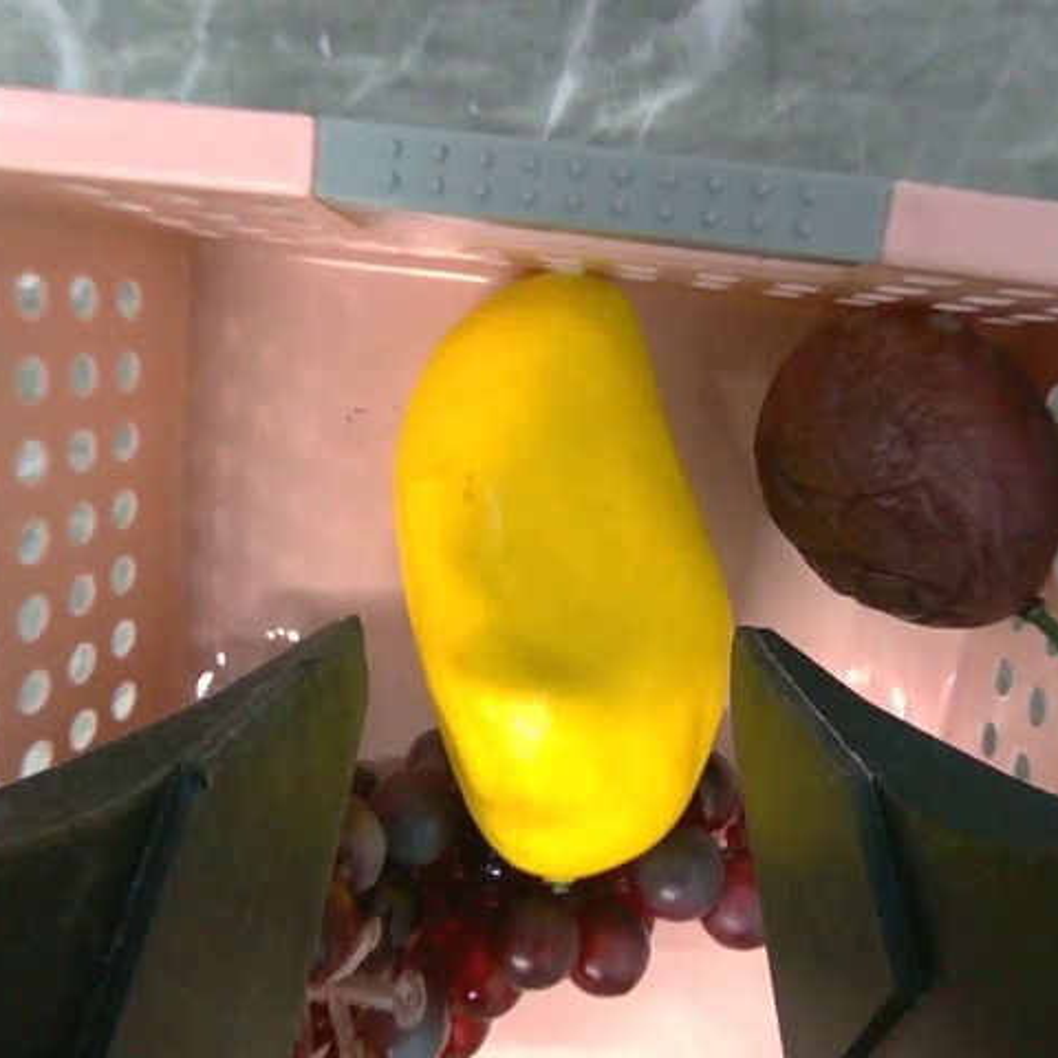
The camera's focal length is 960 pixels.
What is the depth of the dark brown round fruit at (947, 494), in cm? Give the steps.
Real size: about 5.3 cm
Opposite edges: (905, 619), (999, 346)
Size in the image = sqrt((999 - 905)^2 + (619 - 346)^2) = 289 px
Depth = focal length * real size / size in the image = 960 * 5.3 / 289 = 17.6 cm
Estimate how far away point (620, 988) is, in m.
0.207
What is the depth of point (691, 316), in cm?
21.3
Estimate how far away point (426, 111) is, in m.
0.207
